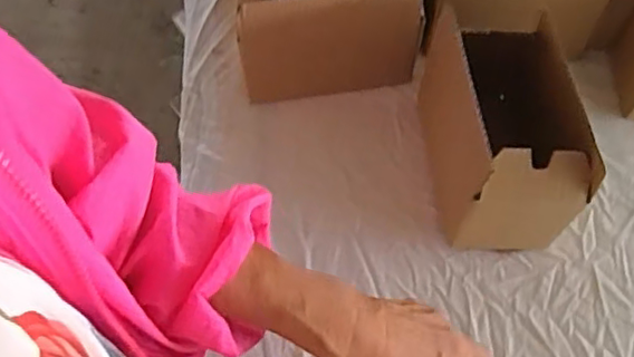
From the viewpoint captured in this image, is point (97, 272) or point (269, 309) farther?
point (269, 309)

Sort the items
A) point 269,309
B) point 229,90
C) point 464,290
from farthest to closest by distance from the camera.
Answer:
1. point 229,90
2. point 464,290
3. point 269,309

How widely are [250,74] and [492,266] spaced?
0.997ft

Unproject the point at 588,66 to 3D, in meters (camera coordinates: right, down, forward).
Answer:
(0.318, -0.131, 0.755)

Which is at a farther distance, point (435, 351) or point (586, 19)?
point (586, 19)

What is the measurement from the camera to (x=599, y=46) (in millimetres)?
770

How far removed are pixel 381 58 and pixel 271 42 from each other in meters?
0.119

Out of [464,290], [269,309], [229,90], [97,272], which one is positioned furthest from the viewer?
[229,90]

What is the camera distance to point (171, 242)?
1.185 ft

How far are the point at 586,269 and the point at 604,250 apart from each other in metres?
0.028

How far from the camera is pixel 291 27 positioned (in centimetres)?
61.8

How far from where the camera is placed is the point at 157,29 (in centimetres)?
167.5

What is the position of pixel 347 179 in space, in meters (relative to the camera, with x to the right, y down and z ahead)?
(0.033, -0.001, 0.691)

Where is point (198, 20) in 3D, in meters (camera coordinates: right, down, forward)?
(-0.139, -0.189, 0.803)

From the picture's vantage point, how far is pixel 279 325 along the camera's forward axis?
392 millimetres

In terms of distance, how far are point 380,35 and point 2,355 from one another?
502mm

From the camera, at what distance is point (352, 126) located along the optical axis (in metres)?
0.717

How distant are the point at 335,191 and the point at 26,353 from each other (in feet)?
1.583

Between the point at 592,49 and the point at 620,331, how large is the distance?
331 millimetres

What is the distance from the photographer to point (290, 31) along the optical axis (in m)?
0.624

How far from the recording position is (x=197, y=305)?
0.361m

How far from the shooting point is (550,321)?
62.3cm

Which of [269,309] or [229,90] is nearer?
[269,309]
